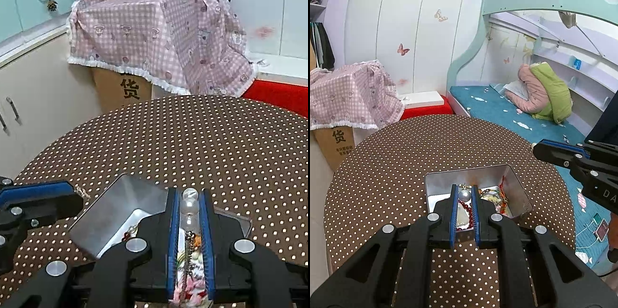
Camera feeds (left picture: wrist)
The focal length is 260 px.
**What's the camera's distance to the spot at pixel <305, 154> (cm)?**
33.2 centimetres

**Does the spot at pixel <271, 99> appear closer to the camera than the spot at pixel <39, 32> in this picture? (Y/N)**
N

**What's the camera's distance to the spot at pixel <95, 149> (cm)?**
42.5 centimetres

